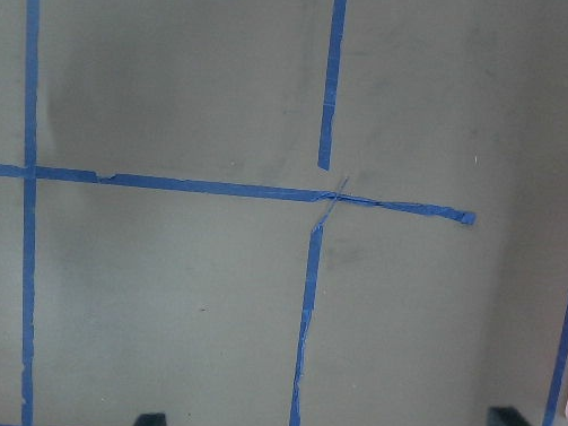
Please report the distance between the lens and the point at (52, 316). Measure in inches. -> 17.9 in
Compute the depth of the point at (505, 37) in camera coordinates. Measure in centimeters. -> 43.1 cm
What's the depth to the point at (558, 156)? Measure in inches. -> 17.6 in
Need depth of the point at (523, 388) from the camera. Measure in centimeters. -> 47.6 cm
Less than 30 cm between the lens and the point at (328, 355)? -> no
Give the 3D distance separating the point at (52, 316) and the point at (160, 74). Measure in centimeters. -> 22.9 cm
